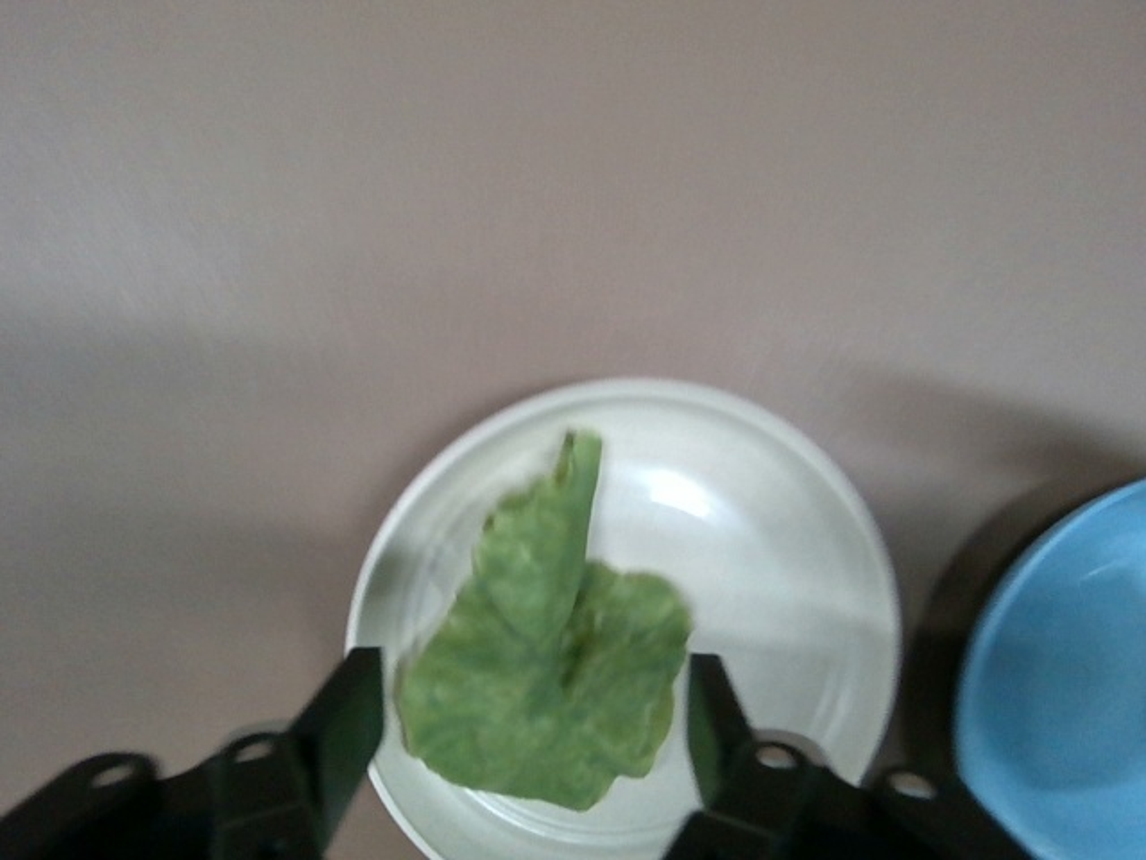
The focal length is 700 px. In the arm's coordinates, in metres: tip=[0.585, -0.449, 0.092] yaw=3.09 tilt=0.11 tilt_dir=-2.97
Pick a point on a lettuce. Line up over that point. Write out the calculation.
Lettuce: pixel (547, 670)
Spot straight below the gripper: (525, 599)
Error right in the picture: about 0.006 m
Error up in the picture: about -0.028 m
Picture right, in the arm's axes = (cos(yaw), sin(yaw)) = (cos(3.09), sin(3.09)) = (-0.999, 0.052)
Picture up, in the arm's axes = (-sin(yaw), cos(yaw)) = (-0.052, -0.999)
Move = error right * picture right + error up * picture up = 0.006 * (-0.999, 0.052) + (-0.028) * (-0.052, -0.999) = (-0.005, 0.028) m
Goal = tip + move = (0.585, -0.449) + (-0.005, 0.028) = (0.580, -0.421) m
Length of the move = sqrt((-0.005)^2 + 0.028^2) = 0.028 m
Lined up before moving (within 0.02 m)? 0.028 >= 0.02, so no
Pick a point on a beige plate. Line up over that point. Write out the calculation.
Beige plate: pixel (790, 536)
Spot straight below the gripper: (525, 599)
Error right in the picture: about 0.100 m
Error up in the picture: about 0.016 m
Picture right, in the arm's axes = (cos(yaw), sin(yaw)) = (cos(3.09), sin(3.09)) = (-0.999, 0.052)
Picture up, in the arm's axes = (-sin(yaw), cos(yaw)) = (-0.052, -0.999)
Move = error right * picture right + error up * picture up = 0.100 * (-0.999, 0.052) + 0.016 * (-0.052, -0.999) = (-0.101, -0.011) m
Goal = tip + move = (0.585, -0.449) + (-0.101, -0.011) = (0.484, -0.460) m
Length of the move = sqrt((-0.101)^2 + (-0.011)^2) = 0.102 m
Lined up before moving (within 0.02 m)? 0.102 >= 0.02, so no
